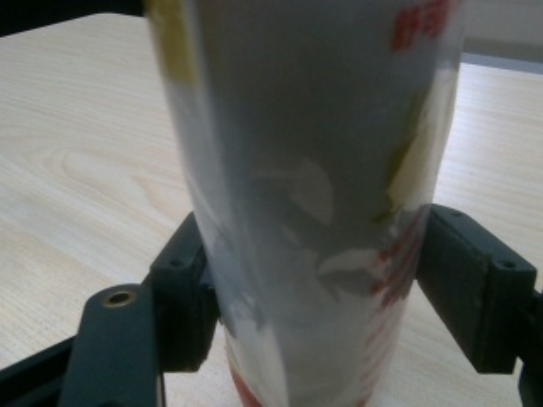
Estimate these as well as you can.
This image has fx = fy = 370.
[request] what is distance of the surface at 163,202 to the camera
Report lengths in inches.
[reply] Close to 9.2 inches.
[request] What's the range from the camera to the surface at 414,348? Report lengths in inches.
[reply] Maybe 5.9 inches.
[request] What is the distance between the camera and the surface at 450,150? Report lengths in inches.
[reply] Roughly 10.2 inches from the viewpoint.
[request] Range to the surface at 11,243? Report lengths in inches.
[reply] Estimated at 8.4 inches.
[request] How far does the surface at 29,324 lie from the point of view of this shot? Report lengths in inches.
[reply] About 6.7 inches from the camera.
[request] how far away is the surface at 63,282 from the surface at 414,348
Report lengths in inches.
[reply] I get 6.6 inches.
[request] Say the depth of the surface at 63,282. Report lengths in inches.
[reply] Close to 7.4 inches.
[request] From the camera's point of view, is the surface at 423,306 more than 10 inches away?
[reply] No.
